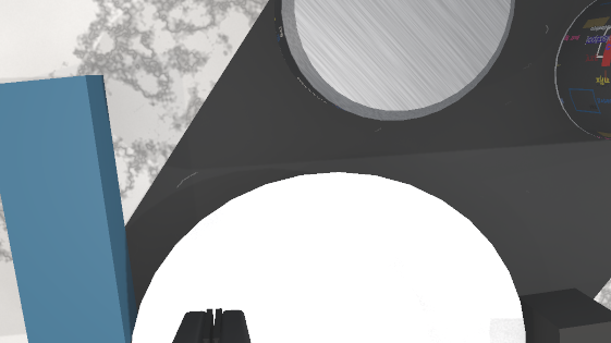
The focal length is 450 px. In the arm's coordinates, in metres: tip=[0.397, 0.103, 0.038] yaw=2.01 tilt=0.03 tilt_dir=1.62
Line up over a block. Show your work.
Block: at (63, 215)
Where the gripper would land: (219, 241)
Error right in the image ≈ -0.061 m
Error up in the image ≈ 0.019 m
Image right, in the arm's axes = (cos(yaw), sin(yaw)) = (cos(2.01), sin(2.01)) = (-0.425, 0.905)
Image up, in the arm's axes = (-sin(yaw), cos(yaw)) = (-0.905, -0.425)
Move = error right * image right + error up * image up = -0.061 * (-0.425, 0.905) + 0.019 * (-0.905, -0.425) = (0.009, -0.063) m
New position = tip + move = (0.397, 0.103) + (0.009, -0.063) = (0.406, 0.040) m
Length of the move = sqrt(0.009^2 + (-0.063)^2) = 0.064 m
Lined up already (within 0.02 m)? 0.064 >= 0.02, so no
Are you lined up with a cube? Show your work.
Cube: at (573, 338)
Where the gripper would land: (219, 241)
Error right in the image ≈ 0.147 m
Error up in the image ≈ -0.044 m
Image right, in the arm's axes = (cos(yaw), sin(yaw)) = (cos(2.01), sin(2.01)) = (-0.425, 0.905)
Image up, in the arm's axes = (-sin(yaw), cos(yaw)) = (-0.905, -0.425)
Move = error right * image right + error up * image up = 0.147 * (-0.425, 0.905) + (-0.044) * (-0.905, -0.425) = (-0.023, 0.152) m
New position = tip + move = (0.397, 0.103) + (-0.023, 0.152) = (0.374, 0.255) m
Length of the move = sqrt((-0.023)^2 + 0.152^2) = 0.154 m
Lined up (within 0.02 m)? 0.154 >= 0.02, so no
